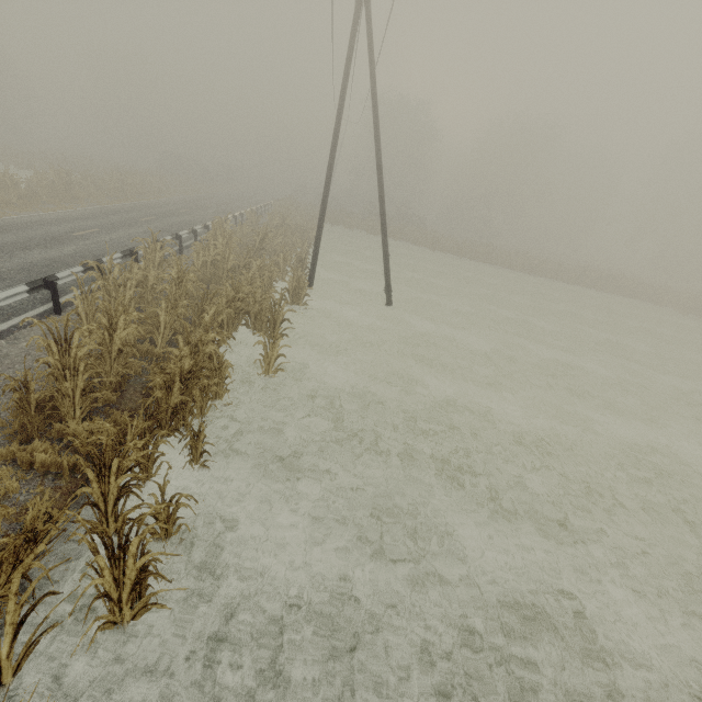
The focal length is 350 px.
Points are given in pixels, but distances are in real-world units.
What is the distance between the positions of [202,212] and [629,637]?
101 feet

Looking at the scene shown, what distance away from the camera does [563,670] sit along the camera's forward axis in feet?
15.0

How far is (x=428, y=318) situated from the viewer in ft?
56.2

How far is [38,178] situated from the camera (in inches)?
814

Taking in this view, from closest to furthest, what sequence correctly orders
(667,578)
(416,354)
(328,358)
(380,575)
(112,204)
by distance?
1. (380,575)
2. (667,578)
3. (328,358)
4. (416,354)
5. (112,204)

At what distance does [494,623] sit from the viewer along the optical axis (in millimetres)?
4914

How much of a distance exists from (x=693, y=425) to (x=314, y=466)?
1365cm

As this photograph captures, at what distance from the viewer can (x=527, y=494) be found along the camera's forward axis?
743 cm

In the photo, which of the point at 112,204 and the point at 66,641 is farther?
the point at 112,204

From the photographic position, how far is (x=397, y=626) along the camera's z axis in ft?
15.1

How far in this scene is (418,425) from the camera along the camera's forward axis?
8867 mm

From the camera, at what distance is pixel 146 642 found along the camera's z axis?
12.8 feet

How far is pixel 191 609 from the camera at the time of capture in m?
4.29

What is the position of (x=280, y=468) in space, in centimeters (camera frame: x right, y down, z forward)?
(-133, 222, 660)

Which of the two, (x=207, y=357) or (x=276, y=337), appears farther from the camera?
(x=276, y=337)

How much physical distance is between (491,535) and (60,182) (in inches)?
1191

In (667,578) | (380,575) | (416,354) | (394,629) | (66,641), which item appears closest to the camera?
(66,641)

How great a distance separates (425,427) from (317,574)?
184 inches

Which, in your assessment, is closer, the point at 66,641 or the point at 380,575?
the point at 66,641

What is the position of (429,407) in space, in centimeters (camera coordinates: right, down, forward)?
(218, 157, 973)

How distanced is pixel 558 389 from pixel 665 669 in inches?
348
